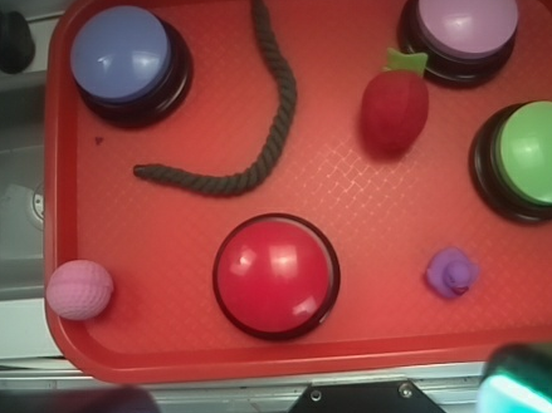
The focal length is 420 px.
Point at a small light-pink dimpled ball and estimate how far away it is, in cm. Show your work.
Location: (79, 289)
Edge pixels: (45, 290), (112, 290)
Size in pixels = 112 − 45 = 67 px
Physical size ≈ 4.1 cm
Distance = focal length × physical size / size in pixels = 420 × 4.1 / 67 = 25.7 cm
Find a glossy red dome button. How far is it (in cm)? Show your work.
Location: (276, 274)
Edge pixels: (213, 277), (338, 277)
Size in pixels = 338 − 213 = 125 px
Physical size ≈ 7.9 cm
Distance = focal length × physical size / size in pixels = 420 × 7.9 / 125 = 26.5 cm
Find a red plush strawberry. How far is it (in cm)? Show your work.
Location: (395, 109)
Edge pixels: (392, 72), (392, 158)
Size in pixels = 158 − 72 = 86 px
Physical size ≈ 5.8 cm
Distance = focal length × physical size / size in pixels = 420 × 5.8 / 86 = 28.3 cm
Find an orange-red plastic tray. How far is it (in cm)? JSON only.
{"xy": [358, 345], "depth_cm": 27.8}
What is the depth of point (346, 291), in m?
0.285
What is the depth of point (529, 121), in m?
0.260
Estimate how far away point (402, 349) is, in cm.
27.2
